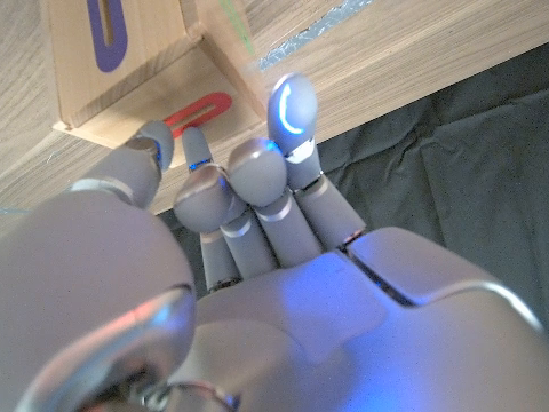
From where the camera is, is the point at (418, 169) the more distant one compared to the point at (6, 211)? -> Yes.
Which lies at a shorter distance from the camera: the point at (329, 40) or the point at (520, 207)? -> The point at (329, 40).
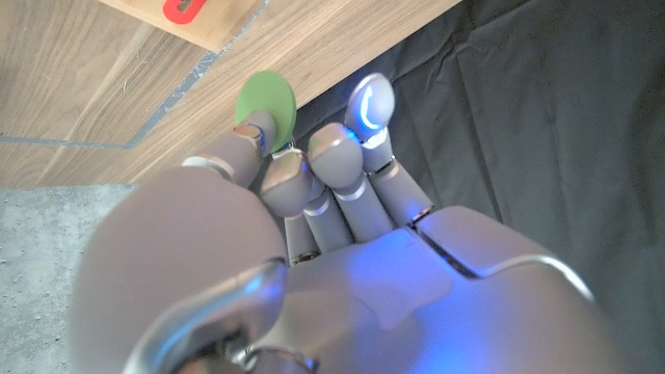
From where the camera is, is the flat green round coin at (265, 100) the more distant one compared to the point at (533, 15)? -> No.
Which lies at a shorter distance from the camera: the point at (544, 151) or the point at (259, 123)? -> The point at (259, 123).
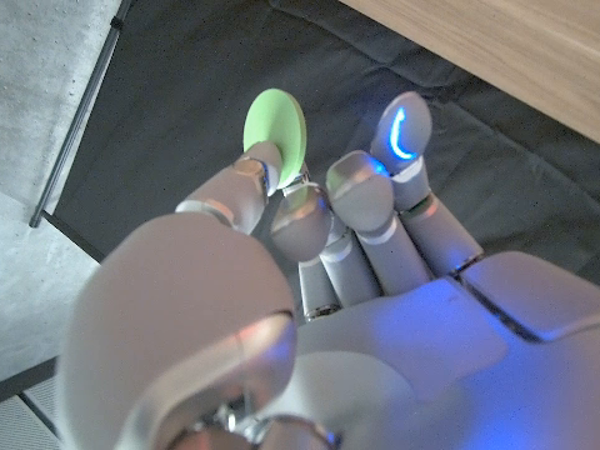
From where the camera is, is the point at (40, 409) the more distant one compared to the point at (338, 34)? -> Yes.
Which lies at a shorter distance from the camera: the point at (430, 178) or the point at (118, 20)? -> The point at (430, 178).
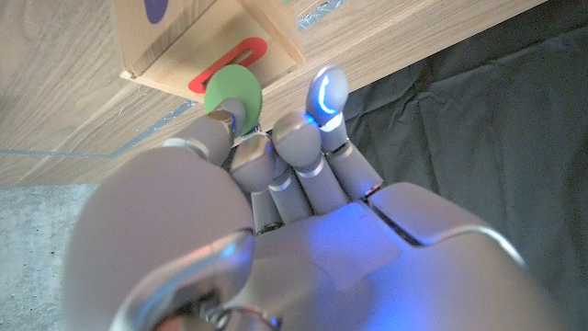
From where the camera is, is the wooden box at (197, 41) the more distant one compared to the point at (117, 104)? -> No.
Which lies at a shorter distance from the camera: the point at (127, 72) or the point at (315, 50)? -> The point at (127, 72).
